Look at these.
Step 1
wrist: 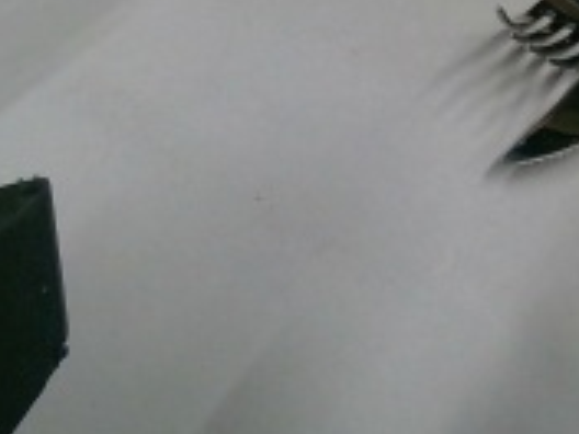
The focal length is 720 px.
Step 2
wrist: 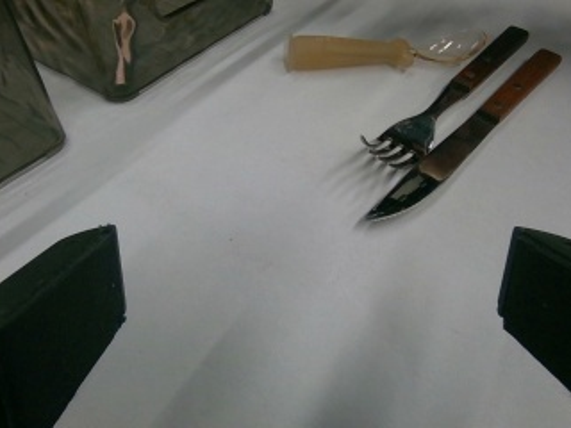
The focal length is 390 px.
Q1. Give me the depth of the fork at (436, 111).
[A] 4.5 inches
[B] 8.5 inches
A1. [B]

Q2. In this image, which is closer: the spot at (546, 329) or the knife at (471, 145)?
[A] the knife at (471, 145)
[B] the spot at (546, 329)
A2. [B]

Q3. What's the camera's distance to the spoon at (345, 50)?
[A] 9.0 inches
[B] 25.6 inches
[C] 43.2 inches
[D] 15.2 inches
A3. [A]

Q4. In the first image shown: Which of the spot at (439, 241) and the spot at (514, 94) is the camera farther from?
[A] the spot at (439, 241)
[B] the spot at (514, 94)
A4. [B]

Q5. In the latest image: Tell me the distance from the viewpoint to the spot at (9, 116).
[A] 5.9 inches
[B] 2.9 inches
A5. [A]

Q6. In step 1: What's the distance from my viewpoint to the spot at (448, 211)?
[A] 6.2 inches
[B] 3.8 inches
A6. [A]

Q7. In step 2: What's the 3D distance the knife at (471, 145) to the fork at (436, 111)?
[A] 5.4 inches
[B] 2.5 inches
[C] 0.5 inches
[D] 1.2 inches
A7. [D]

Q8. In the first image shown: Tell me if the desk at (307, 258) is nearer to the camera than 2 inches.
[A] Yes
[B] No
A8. [B]

